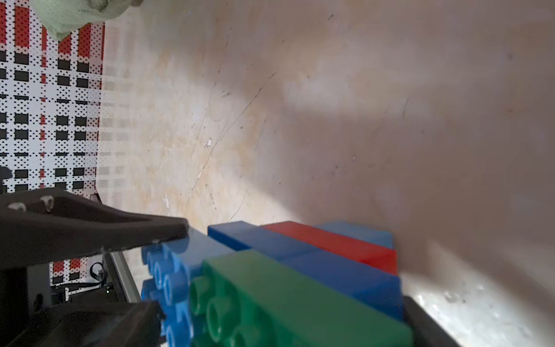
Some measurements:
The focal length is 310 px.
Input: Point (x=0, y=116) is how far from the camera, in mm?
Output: ~587 millimetres
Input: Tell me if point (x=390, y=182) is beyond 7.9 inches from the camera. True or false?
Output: false
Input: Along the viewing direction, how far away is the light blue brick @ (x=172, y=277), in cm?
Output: ~10.2 centimetres
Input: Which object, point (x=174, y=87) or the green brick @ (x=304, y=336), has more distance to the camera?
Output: point (x=174, y=87)
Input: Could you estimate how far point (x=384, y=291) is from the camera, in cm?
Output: ~8.7 centimetres
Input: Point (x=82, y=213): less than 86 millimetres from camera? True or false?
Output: false
